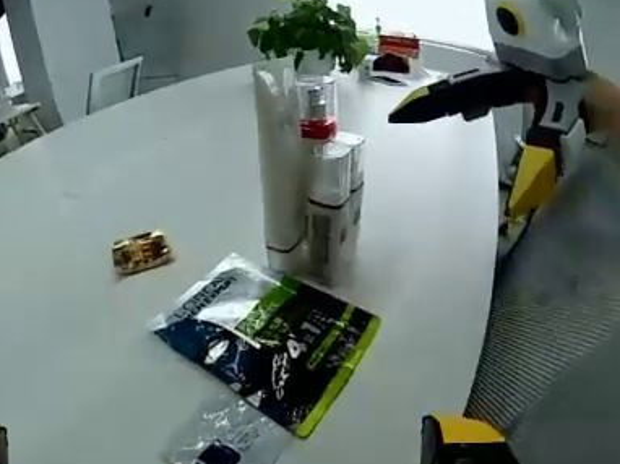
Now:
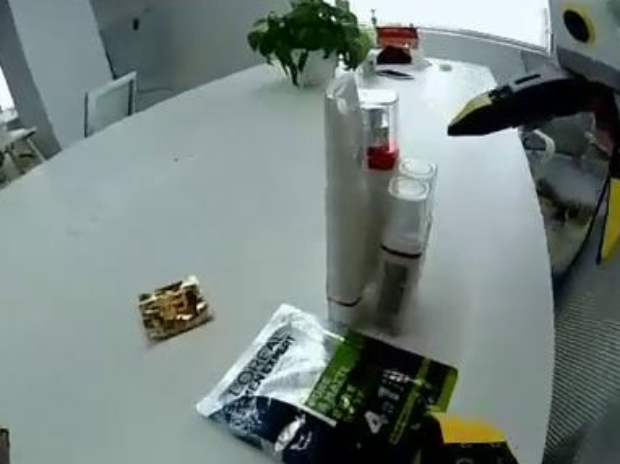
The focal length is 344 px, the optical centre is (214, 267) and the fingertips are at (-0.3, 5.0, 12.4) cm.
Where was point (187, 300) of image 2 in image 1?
[154, 247]
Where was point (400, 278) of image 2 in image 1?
[325, 228]
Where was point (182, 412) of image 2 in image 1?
[133, 330]
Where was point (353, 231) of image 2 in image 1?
[285, 188]
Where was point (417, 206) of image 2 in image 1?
[337, 164]
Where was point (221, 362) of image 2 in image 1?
[173, 293]
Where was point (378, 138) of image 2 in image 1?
[317, 114]
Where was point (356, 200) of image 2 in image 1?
[288, 162]
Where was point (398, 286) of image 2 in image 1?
[325, 236]
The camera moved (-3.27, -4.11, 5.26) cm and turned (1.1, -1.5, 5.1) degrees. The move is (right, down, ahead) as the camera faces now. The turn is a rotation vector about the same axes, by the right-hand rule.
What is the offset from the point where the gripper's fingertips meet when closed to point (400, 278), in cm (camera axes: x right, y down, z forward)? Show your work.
Same point in image 1: (325, 228)
Lens distortion: too large to triangulate
Depth by eye ≈ 20.4 cm
Right of the camera ≈ 12.3 cm
Down from the camera ≈ 0.7 cm
From the fingertips = (right, down, depth) − fingertips = (12.3, 0.7, 20.4) − (-0.3, 5.0, 12.4) = (12.6, -4.3, 8.0) cm
If I closed now, would that point be between the fingertips? no
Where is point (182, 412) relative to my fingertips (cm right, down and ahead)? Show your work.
Same point in image 1: (133, 330)
Lens distortion: too large to triangulate
Depth by eye ≈ 23.4 cm
Right of the camera ≈ -2.3 cm
Down from the camera ≈ 10.6 cm
From the fingertips = (right, down, depth) − fingertips = (-2.3, 10.6, 23.4) − (-0.3, 5.0, 12.4) = (-2.0, 5.6, 11.0) cm
If I closed now, would that point be between the fingertips? no
